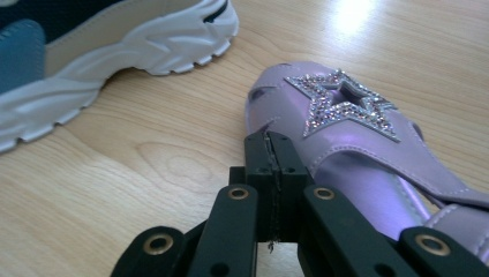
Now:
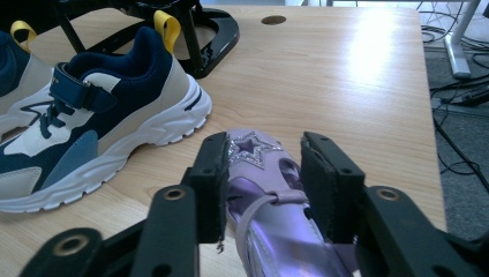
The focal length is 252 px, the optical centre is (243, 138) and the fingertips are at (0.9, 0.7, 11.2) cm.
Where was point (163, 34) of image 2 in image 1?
out of view
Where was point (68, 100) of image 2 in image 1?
out of view
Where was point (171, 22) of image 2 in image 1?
out of view
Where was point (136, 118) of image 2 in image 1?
[122, 16]
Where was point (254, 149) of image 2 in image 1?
[363, 101]
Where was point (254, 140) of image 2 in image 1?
[353, 85]
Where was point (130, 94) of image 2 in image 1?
out of view
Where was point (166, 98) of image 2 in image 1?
out of view
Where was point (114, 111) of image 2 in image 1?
out of view
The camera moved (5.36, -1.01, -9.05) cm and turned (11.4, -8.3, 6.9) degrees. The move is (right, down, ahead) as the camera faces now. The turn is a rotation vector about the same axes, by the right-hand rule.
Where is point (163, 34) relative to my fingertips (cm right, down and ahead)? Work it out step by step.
In image 1: out of view, so can't triangulate
Estimated depth ≈ 23.6 cm
Right of the camera = (x − centre x) × depth / focal length = (163 − 243) × 23.6 / 252 = -7.5 cm
Down from the camera = (y − centre y) × depth / focal length = (34 − 138) × 23.6 / 252 = -9.7 cm
From the fingertips = (right, down, depth) − fingertips = (-7.5, -9.7, 23.6) − (0.9, 0.7, 11.2) = (-8.4, -10.4, 12.4) cm
Between the fingers? no
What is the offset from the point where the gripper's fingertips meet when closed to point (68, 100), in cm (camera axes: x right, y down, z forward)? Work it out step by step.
In image 1: out of view, so can't triangulate
Estimated depth ≈ 19.7 cm
Right of the camera ≈ -13.9 cm
Down from the camera ≈ -2.9 cm
From the fingertips = (right, down, depth) − fingertips = (-13.9, -2.9, 19.7) − (0.9, 0.7, 11.2) = (-14.8, -3.6, 8.5) cm
Between the fingers? no
